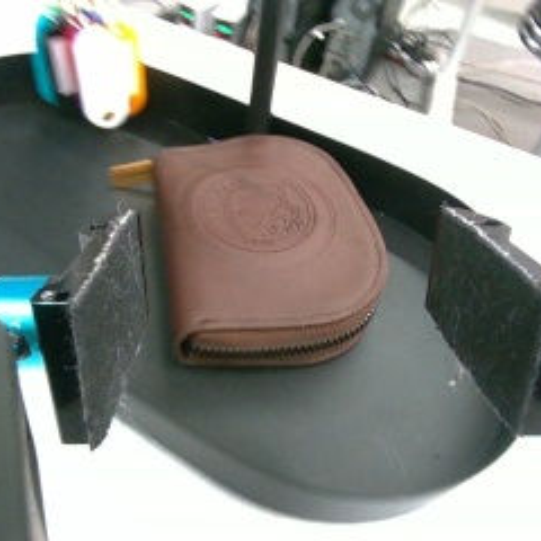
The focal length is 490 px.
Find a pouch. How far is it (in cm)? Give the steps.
Location: (276, 251)
Endpoints: (166, 263), (381, 238)
Size in the image = √((381 - 166)² + (263 - 238)²) = 216 px
Actual size ≈ 8.3 cm
Depth = focal length × actual size / size in the image = 490 × 8.3 / 216 = 18.8 cm
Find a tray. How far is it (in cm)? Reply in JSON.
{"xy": [339, 440], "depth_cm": 16.7}
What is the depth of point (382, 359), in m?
0.190
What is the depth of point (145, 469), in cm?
15.6
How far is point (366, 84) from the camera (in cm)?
155.8
